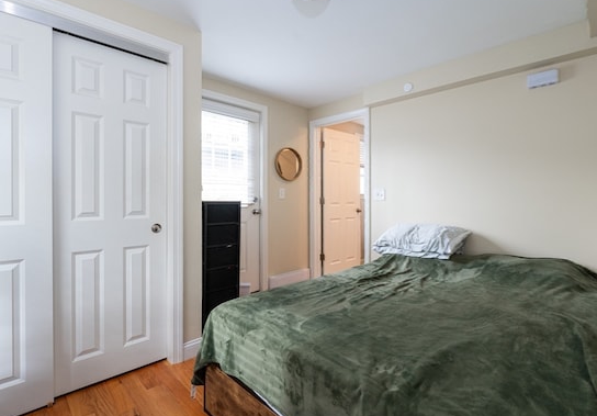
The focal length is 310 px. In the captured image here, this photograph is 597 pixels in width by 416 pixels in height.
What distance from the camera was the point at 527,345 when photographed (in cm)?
115

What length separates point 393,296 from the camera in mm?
1746

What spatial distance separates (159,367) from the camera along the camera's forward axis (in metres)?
2.09

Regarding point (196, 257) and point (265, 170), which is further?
point (265, 170)

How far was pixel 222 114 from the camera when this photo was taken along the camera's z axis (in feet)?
10.7

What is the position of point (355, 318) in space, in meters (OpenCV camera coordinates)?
(0.25, 0.49, 1.38)

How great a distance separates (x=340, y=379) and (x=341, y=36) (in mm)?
2265

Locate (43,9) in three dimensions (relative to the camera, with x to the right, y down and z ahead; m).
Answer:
(-1.34, -1.05, 1.66)

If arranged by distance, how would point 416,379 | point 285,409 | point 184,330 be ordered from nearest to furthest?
point 416,379 → point 285,409 → point 184,330

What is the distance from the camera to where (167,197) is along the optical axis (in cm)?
214

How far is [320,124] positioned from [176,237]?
2.52 meters

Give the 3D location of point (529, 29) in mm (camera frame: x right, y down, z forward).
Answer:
(1643, -1272, 2248)

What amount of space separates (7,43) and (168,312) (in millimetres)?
1731

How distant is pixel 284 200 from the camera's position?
382 cm

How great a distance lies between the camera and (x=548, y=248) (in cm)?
234

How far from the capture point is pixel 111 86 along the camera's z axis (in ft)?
6.31

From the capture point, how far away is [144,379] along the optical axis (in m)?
1.95

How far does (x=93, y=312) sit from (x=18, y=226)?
63 centimetres

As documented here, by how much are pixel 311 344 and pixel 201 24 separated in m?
2.18

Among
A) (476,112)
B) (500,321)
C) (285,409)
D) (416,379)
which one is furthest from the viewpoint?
(476,112)

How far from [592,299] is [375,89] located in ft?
8.06

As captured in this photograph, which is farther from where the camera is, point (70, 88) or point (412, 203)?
point (412, 203)

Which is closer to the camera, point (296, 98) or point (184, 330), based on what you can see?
point (184, 330)
